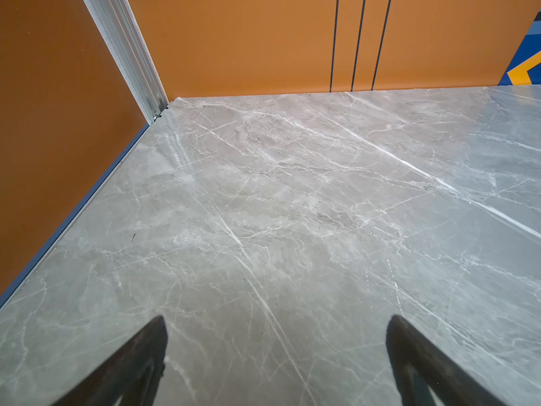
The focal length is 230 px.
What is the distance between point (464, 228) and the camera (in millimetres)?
196

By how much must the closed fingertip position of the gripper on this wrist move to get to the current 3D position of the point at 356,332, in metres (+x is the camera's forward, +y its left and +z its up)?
(0.062, -0.056, -0.035)

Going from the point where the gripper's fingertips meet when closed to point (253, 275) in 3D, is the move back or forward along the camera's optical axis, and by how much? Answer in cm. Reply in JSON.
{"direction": "forward", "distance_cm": 9.9}

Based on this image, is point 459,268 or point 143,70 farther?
point 143,70

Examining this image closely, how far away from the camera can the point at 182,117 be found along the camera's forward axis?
0.400 m

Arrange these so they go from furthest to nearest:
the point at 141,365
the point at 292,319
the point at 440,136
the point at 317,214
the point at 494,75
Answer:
the point at 494,75, the point at 440,136, the point at 317,214, the point at 292,319, the point at 141,365

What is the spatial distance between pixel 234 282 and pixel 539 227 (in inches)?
10.56

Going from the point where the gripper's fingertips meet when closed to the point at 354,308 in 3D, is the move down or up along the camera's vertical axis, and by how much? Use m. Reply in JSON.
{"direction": "down", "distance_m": 0.023}

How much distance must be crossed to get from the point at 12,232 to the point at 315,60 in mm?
453

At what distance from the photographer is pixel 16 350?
0.180 metres

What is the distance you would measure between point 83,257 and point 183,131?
212mm

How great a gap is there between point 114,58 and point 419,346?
0.501m

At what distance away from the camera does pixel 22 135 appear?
0.849ft

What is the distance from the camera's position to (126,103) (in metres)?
0.396

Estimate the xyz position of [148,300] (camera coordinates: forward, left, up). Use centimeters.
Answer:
(19.2, 9.9, -7.5)

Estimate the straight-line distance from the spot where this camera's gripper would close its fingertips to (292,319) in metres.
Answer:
0.080

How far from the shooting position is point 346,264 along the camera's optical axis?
0.190m

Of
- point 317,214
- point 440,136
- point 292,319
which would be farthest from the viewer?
point 440,136

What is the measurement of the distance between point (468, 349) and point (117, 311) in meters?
0.255

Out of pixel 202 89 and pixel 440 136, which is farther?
pixel 202 89

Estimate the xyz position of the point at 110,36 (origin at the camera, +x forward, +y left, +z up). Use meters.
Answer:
(0.367, 0.251, 0.246)

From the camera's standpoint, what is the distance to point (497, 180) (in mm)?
225

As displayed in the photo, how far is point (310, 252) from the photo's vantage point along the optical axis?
0.201 meters

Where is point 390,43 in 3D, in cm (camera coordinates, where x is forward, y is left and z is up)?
(35.9, -19.7, 24.4)

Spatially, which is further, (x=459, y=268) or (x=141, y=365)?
(x=459, y=268)

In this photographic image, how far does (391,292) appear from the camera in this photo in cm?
17.0

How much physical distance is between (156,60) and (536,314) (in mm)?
579
